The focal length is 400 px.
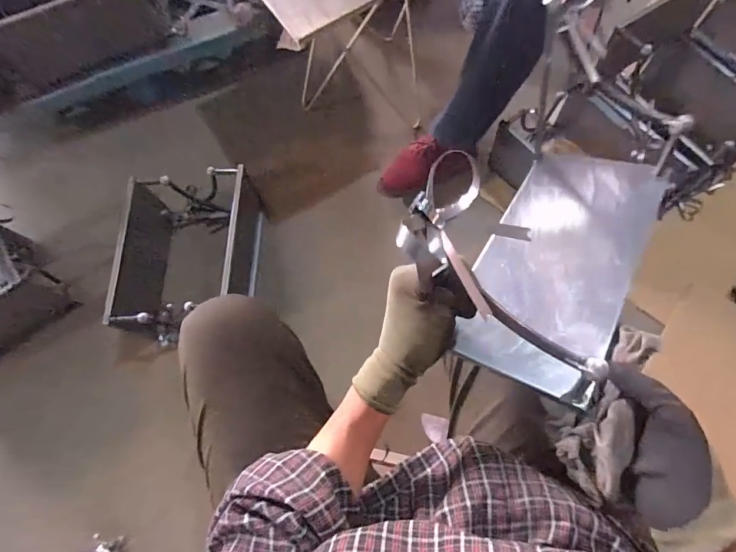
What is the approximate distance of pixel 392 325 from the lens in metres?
0.347

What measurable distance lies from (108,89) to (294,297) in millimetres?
741

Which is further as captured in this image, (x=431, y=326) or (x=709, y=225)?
(x=709, y=225)

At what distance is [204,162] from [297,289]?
652mm

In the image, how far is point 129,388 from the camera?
1.694m

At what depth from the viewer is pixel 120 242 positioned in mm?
844

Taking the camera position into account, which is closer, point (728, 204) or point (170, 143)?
point (728, 204)

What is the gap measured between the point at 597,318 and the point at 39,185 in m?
1.323

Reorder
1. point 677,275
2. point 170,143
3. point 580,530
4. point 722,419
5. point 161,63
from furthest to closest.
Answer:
point 170,143
point 161,63
point 677,275
point 722,419
point 580,530

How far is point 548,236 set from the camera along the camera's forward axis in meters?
0.445

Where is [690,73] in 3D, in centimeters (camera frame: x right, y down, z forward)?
(74.9, -46.3, 92.5)

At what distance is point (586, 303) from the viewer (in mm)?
384

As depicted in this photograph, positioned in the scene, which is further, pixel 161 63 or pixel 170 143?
pixel 170 143

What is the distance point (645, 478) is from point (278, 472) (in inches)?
11.55

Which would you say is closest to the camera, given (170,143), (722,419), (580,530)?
(580,530)

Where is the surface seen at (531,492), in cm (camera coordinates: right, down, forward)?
(13.7, 18.2, 31.5)

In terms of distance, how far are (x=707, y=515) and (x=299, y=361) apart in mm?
428

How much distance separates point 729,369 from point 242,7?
1376mm

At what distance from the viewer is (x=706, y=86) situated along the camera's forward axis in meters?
0.902

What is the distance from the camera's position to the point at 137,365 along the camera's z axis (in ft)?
5.485

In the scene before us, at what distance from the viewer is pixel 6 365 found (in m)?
1.092

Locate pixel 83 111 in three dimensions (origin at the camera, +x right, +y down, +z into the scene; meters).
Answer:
(-0.745, -0.426, 1.151)

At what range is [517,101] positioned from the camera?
2.901 ft
